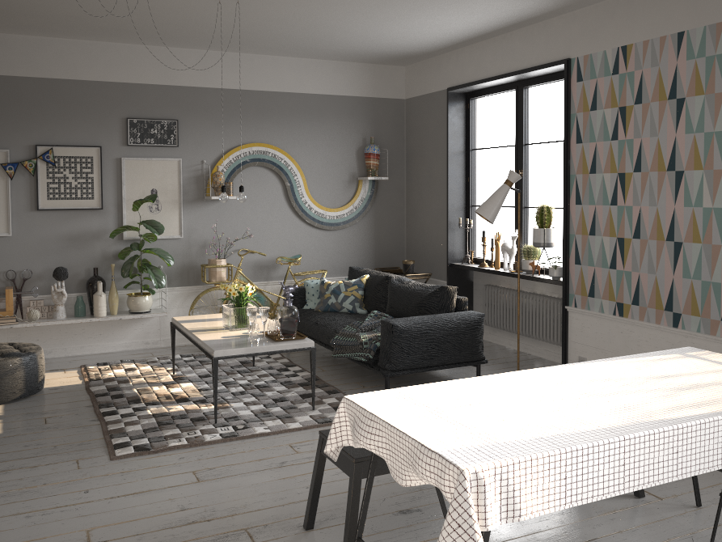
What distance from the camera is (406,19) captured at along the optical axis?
5897mm

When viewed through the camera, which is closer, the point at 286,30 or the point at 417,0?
the point at 417,0

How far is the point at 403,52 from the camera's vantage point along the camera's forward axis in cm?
732

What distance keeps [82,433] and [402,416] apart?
3.01 m

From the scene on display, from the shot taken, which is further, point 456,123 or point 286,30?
point 456,123

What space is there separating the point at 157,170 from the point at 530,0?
389 centimetres

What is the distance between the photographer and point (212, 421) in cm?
485

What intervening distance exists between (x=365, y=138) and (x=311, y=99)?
770 mm

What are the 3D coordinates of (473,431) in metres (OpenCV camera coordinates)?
(0.36, 0.51, 2.31)

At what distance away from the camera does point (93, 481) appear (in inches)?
155

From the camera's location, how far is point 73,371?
6.30 metres

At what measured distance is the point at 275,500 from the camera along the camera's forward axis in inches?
145

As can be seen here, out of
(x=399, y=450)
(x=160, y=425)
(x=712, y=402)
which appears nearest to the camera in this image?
(x=399, y=450)

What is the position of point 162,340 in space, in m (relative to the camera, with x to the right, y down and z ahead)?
(-2.00, 0.69, 7.27)

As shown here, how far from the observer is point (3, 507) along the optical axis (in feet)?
11.9

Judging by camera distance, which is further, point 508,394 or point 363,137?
point 363,137

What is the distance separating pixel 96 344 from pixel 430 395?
515 centimetres

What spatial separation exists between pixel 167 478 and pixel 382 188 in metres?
4.89

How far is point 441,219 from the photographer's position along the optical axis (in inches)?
302

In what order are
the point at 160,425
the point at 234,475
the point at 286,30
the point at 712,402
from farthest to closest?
the point at 286,30
the point at 160,425
the point at 234,475
the point at 712,402

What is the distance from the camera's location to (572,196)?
5815mm

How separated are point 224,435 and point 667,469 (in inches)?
115

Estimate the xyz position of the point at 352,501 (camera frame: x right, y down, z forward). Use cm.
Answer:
(-3, 94, 298)
